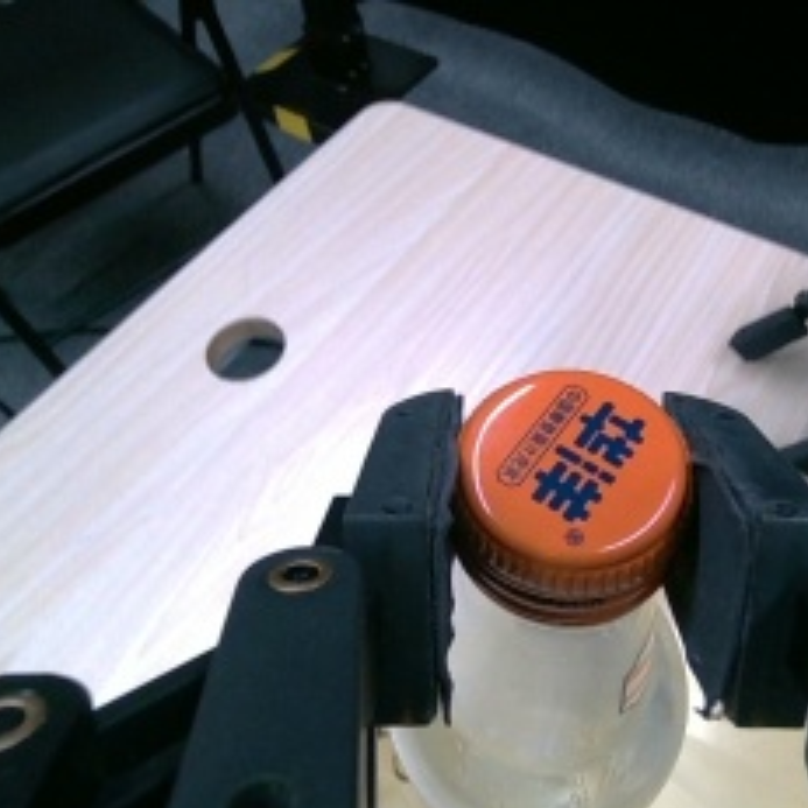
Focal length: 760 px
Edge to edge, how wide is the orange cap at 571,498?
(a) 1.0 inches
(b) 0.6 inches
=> a
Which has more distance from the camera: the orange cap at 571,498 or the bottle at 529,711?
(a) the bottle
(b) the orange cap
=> a
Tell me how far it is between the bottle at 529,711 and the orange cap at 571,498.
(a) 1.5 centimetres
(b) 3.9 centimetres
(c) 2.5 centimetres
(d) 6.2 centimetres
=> b
